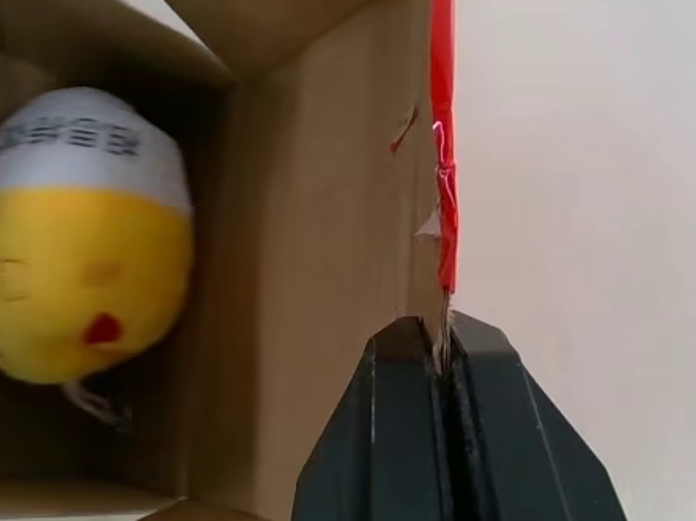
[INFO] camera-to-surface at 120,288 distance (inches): 7.0
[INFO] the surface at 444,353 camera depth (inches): 3.1
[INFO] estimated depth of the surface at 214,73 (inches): 9.0
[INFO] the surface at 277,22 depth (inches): 7.9
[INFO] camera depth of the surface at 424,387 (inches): 2.7
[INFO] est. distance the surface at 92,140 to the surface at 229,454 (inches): 3.9
